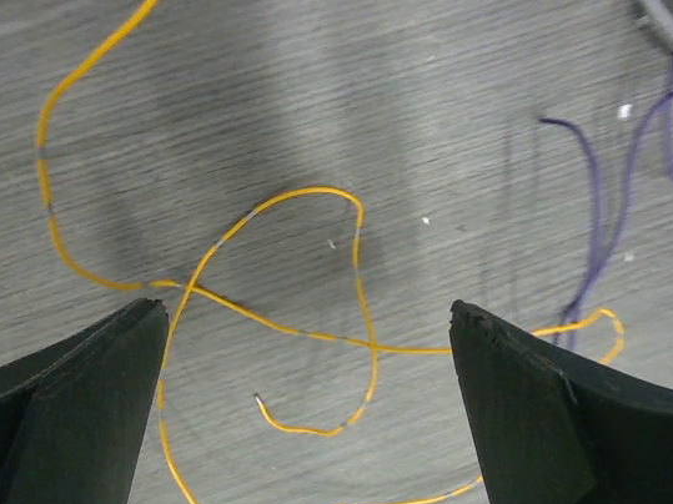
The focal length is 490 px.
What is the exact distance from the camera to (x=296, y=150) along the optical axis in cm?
15.2

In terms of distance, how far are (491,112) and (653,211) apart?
0.087 m

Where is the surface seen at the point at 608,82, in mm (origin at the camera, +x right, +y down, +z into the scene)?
(93, -58, 169)

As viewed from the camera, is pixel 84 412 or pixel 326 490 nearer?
pixel 84 412

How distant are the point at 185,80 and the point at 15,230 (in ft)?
0.220

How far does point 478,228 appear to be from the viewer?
18.0 cm

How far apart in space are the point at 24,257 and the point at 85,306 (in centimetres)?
2.3

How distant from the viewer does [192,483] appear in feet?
0.641

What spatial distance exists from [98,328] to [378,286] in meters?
0.097

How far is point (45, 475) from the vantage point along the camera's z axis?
8.0 centimetres

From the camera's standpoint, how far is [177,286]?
0.159 meters

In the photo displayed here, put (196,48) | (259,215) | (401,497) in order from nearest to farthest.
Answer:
(196,48)
(259,215)
(401,497)

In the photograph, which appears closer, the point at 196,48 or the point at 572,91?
the point at 196,48

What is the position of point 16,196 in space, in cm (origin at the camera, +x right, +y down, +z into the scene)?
(-9.2, -1.6, 13.7)

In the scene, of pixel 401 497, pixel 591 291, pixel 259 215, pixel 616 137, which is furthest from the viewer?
pixel 401 497

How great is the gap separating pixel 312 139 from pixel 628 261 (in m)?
0.144

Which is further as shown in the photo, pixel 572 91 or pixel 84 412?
pixel 572 91

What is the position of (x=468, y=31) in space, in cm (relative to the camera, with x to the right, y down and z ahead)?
(4.0, -6.7, 15.1)

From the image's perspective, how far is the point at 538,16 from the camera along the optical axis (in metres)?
0.154

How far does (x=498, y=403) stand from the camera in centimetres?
11.3

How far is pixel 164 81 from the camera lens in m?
0.135

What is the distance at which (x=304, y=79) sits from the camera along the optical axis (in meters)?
0.144
